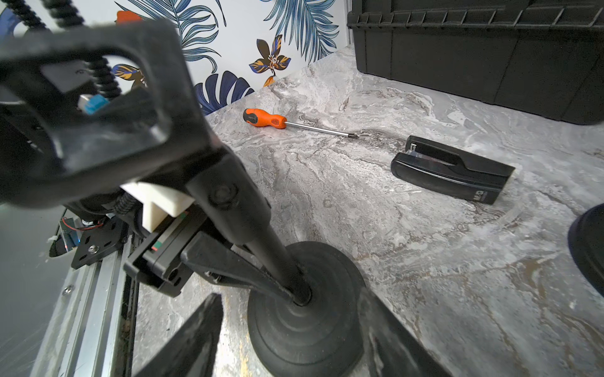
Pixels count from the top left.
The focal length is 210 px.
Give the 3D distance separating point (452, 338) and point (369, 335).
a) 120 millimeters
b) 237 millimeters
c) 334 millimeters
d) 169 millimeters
a)
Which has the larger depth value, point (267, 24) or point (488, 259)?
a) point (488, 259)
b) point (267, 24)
b)
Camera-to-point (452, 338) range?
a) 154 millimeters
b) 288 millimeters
a)
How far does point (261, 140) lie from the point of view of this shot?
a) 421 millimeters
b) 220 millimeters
a)
